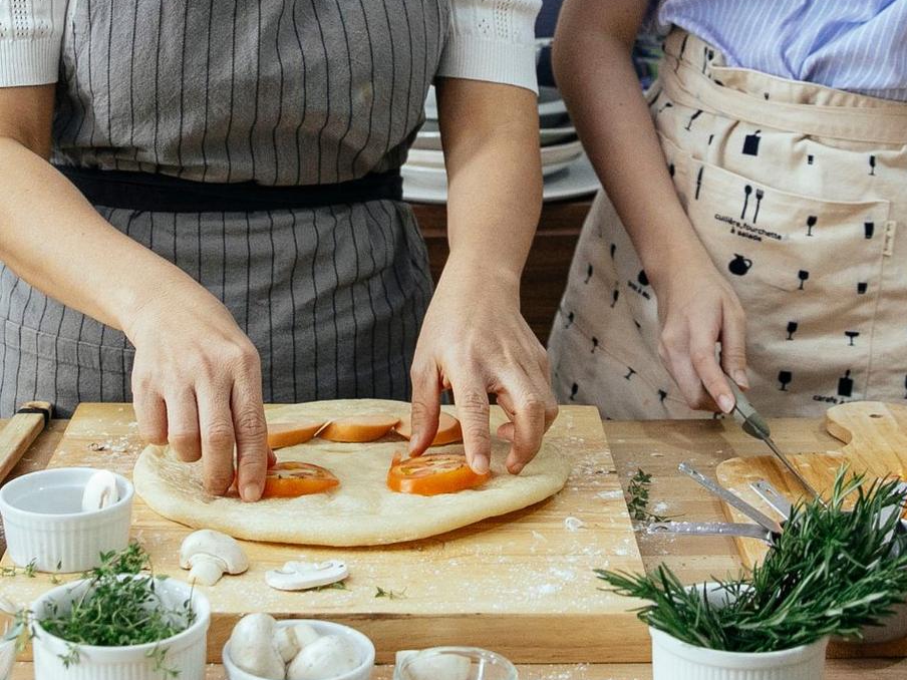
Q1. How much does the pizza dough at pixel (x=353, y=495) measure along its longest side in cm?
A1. 29cm.

